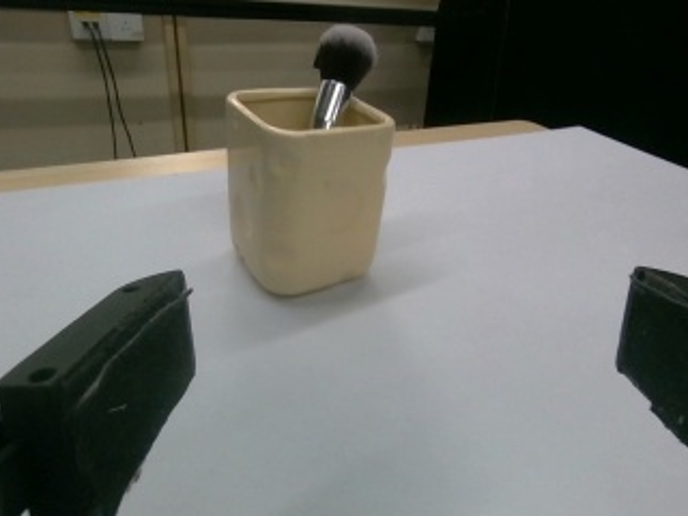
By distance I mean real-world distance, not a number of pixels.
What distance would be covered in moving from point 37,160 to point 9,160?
0.204ft

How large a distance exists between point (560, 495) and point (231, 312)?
195 millimetres

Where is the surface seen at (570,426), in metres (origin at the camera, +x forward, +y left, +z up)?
(0.232, -0.115, -0.086)

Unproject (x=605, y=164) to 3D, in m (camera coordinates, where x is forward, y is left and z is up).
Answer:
(0.574, -0.329, 0.118)

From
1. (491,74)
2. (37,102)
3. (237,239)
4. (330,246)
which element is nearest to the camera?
(330,246)

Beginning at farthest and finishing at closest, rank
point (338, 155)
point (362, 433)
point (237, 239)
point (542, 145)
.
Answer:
point (542, 145), point (237, 239), point (338, 155), point (362, 433)

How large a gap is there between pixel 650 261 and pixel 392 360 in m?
0.266

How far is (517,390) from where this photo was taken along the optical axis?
249 millimetres

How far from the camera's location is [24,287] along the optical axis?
11.20 inches

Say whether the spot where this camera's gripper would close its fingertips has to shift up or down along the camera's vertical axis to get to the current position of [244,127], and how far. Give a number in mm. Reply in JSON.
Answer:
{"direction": "up", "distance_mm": 78}

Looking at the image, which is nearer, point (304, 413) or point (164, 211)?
point (304, 413)

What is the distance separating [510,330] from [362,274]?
102mm

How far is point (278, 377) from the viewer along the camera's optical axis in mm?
242

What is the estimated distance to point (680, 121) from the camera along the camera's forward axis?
99.8 centimetres

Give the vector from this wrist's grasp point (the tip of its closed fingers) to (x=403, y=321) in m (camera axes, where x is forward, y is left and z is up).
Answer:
(0.176, -0.023, -0.032)

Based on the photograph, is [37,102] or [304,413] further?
[37,102]

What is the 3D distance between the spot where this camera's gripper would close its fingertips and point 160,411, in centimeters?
5.9

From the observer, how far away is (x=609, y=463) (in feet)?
0.708

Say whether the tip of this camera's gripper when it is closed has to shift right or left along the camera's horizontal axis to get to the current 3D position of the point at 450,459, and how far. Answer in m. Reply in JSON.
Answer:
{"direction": "right", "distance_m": 0.035}

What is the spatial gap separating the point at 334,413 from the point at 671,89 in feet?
3.794

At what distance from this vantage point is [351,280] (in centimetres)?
31.9

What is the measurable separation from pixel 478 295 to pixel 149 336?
0.273 metres

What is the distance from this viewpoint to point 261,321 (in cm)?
27.7

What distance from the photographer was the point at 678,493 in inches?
8.08

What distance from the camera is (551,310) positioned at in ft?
1.020

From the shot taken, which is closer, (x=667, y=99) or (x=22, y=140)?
(x=667, y=99)

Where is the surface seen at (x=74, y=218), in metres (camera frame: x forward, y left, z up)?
(0.353, 0.201, 0.030)
